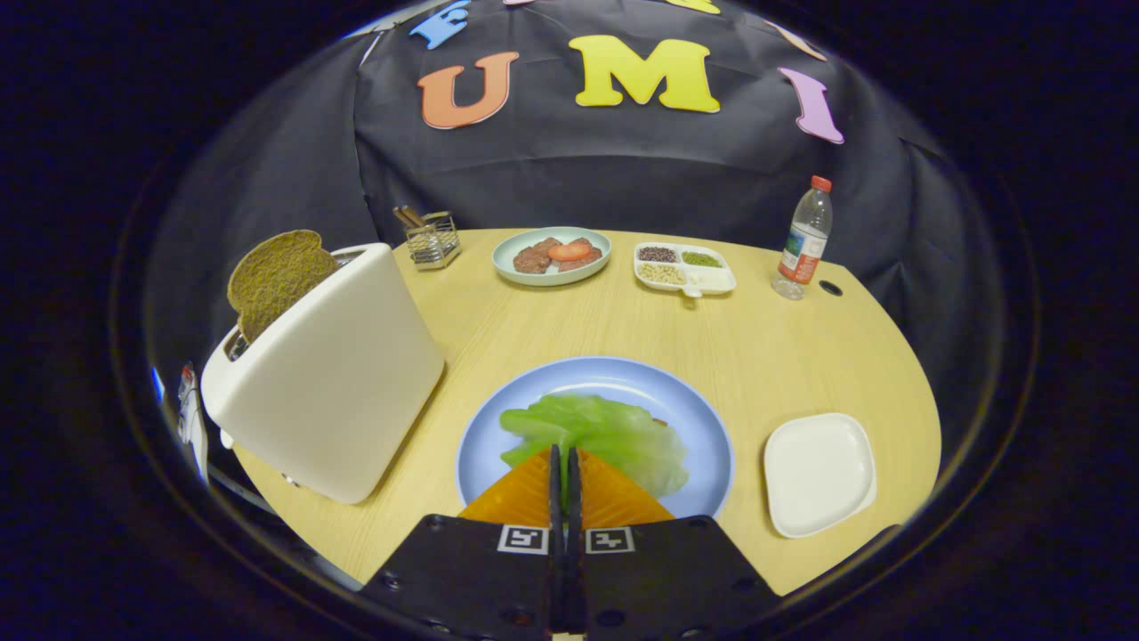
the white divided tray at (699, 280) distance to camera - 406 millimeters
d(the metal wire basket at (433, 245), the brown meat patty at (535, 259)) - 199 millimeters
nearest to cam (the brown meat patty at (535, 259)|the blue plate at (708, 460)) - the blue plate
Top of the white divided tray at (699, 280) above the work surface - 19 millimeters
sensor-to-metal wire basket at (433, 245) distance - 466 millimeters
